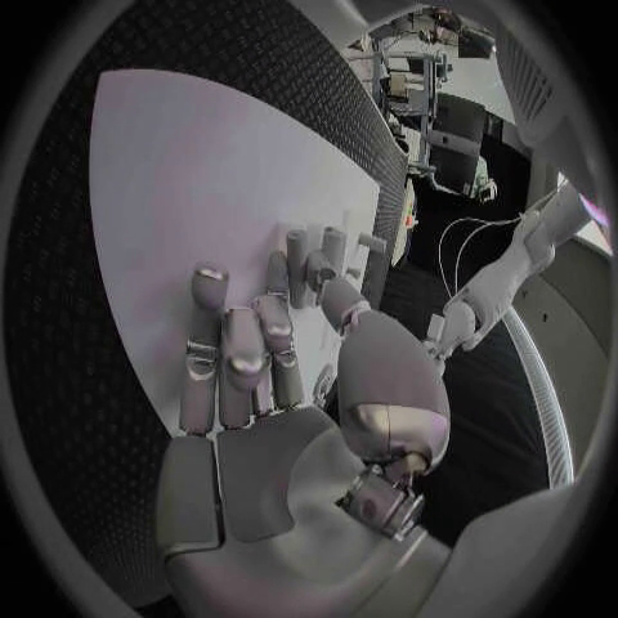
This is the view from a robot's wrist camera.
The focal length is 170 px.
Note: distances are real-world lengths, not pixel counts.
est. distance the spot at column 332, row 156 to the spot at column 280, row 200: 8.2 cm
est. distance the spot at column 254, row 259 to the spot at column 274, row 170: 5.2 cm
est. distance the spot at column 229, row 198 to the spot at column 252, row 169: 2.2 cm
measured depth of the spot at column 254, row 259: 11.4 cm
